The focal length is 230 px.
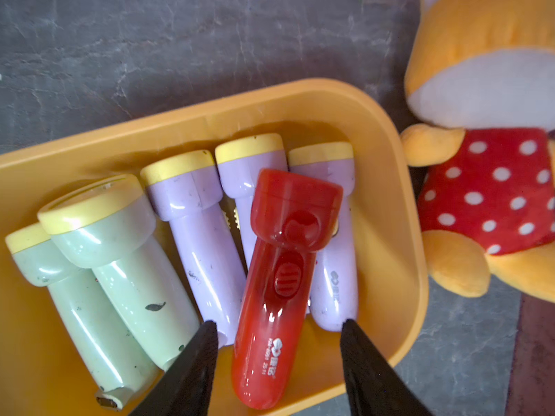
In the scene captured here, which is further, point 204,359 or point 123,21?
point 123,21

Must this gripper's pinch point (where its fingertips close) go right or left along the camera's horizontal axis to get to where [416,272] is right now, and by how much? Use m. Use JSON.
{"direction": "right", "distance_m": 0.082}

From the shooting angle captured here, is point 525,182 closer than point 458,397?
Yes

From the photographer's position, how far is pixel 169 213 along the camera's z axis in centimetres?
13.7

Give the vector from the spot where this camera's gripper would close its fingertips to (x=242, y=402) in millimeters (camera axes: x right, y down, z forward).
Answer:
(-19, 51, 35)

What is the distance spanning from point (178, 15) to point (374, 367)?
22.7cm

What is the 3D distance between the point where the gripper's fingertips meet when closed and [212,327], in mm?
26

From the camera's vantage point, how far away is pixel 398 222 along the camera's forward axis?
0.463 feet

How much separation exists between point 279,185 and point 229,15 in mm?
146

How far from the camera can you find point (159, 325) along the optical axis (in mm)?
140

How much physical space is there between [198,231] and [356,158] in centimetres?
11.2

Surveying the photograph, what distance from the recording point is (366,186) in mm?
156

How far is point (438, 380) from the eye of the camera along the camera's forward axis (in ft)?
0.739

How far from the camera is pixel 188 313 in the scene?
0.153 m

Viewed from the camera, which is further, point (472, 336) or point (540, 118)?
point (472, 336)

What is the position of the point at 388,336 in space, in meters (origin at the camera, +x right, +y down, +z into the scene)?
(0.069, 0.075, 0.148)

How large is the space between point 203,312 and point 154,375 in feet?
0.183

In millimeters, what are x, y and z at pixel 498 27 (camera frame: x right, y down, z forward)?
(119, -91, 124)

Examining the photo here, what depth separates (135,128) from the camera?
11.1 cm

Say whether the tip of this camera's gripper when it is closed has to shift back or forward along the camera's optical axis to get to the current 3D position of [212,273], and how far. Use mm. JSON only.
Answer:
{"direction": "forward", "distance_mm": 54}

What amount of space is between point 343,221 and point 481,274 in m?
0.086

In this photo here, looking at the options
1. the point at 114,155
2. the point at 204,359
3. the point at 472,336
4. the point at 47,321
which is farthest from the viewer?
the point at 472,336

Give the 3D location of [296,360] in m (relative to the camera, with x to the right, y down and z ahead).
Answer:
(0.012, 0.092, 0.154)

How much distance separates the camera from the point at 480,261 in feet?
0.479

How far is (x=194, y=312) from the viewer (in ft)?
0.521

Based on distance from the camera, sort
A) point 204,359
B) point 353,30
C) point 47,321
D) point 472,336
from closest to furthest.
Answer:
point 204,359, point 47,321, point 353,30, point 472,336

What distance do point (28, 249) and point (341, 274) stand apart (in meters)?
0.180
